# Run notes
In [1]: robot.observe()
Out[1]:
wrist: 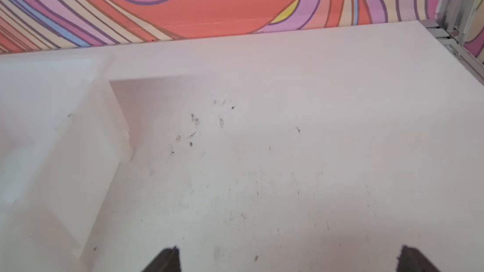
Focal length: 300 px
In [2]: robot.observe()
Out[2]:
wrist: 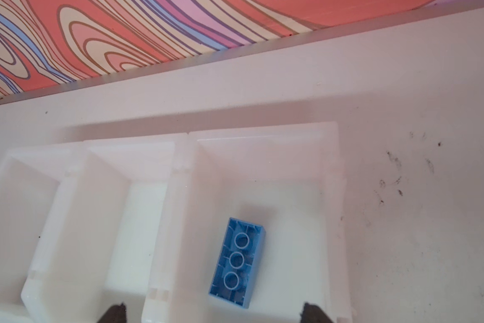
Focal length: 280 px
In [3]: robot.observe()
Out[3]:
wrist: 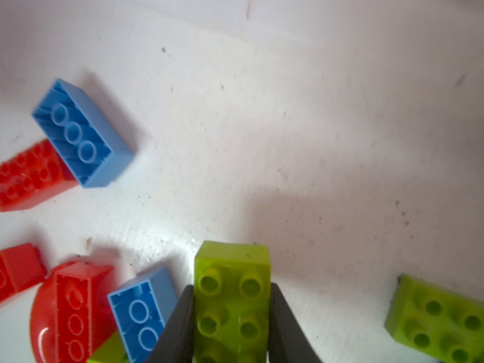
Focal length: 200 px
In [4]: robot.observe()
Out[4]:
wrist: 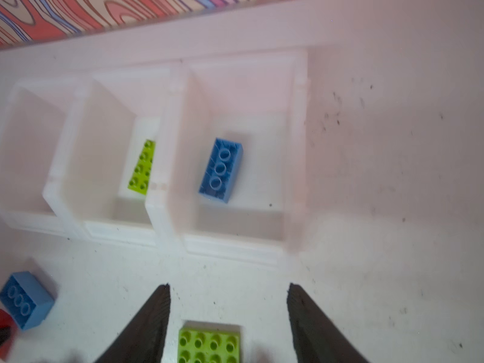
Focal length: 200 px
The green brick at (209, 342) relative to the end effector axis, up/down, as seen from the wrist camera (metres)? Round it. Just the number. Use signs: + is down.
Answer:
0.13
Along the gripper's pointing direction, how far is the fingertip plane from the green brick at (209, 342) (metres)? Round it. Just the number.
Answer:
0.05
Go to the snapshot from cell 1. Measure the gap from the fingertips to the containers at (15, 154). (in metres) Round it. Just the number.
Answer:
0.28
